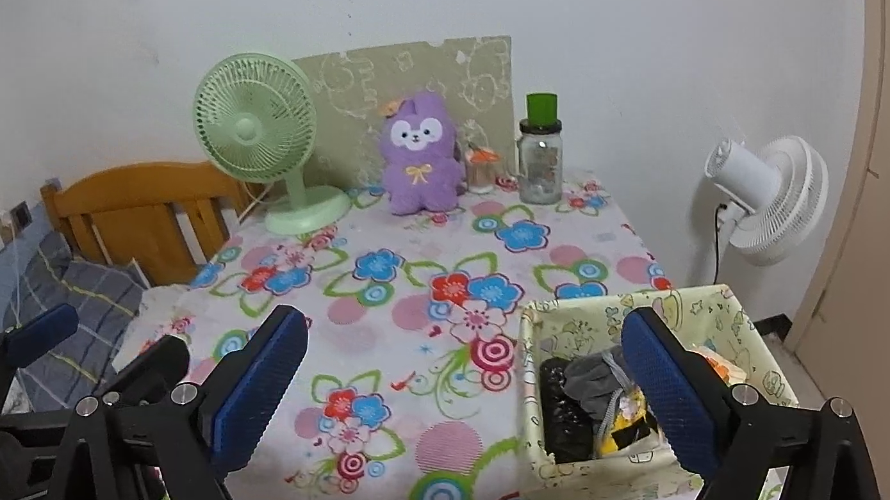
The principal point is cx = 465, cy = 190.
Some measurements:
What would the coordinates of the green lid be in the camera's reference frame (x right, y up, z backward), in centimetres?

(13.1, 15.3, -62.8)

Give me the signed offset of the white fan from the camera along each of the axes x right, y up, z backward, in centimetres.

(64.2, 2.6, -61.6)

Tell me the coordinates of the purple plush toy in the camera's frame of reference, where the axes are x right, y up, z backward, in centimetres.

(-6.4, 4.1, -67.8)

